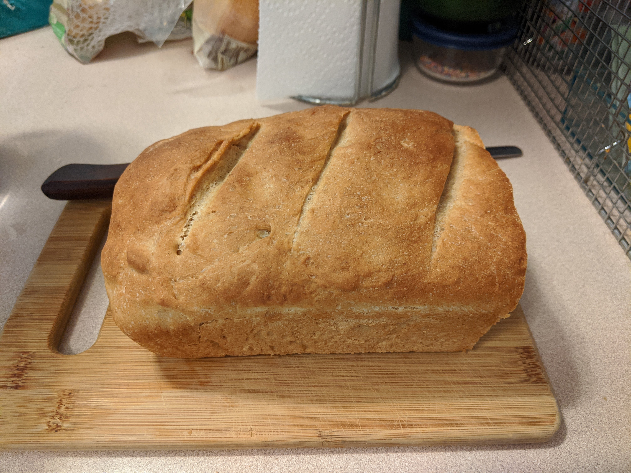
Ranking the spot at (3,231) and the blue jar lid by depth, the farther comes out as the blue jar lid.
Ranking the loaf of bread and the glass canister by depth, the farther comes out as the glass canister.
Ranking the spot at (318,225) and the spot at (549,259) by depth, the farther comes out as the spot at (549,259).
